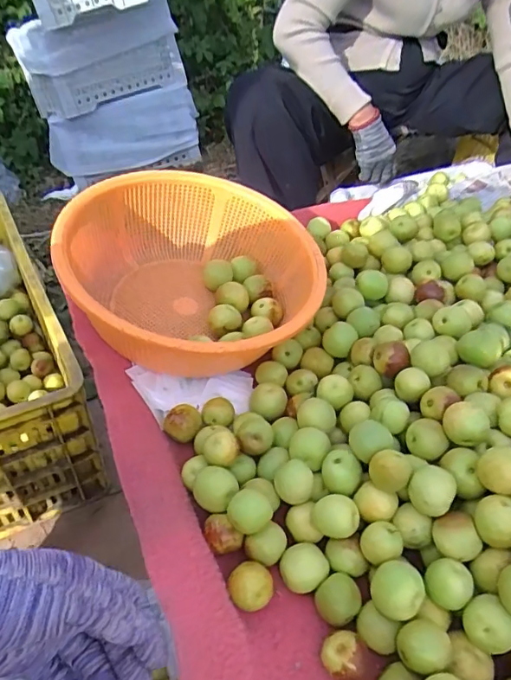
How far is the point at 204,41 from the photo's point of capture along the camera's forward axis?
1972mm

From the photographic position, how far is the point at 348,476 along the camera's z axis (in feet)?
1.337

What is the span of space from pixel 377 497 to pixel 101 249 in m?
0.397

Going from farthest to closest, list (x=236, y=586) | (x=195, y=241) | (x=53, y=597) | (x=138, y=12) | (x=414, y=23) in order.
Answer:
(x=138, y=12), (x=414, y=23), (x=195, y=241), (x=236, y=586), (x=53, y=597)

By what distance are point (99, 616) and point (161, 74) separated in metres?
1.678

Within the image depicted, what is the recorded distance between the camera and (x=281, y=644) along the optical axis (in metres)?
0.367

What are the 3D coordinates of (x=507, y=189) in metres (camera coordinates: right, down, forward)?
(0.419, -0.252, 0.862)

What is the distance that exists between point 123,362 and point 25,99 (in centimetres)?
155.4

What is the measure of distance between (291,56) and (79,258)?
0.676 metres

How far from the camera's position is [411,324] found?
1.730ft

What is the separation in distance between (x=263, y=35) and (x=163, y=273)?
66.53 inches

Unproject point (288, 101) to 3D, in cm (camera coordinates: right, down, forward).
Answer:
(5.8, -41.5, 90.0)

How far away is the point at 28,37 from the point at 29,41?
0.012m

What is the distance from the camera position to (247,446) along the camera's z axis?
0.437 metres

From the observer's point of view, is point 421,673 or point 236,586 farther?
point 236,586

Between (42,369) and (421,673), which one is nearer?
(421,673)

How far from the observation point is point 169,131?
1694 mm

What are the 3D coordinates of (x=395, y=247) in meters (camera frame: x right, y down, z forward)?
(0.167, -0.110, 0.618)

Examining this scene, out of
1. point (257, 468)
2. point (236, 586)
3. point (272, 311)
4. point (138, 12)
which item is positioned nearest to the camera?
point (236, 586)

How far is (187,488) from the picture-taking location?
42.7 cm

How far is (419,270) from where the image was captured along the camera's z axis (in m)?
0.603

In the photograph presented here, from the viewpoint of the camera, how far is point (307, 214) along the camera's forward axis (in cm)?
71.8

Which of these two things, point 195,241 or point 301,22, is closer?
point 195,241
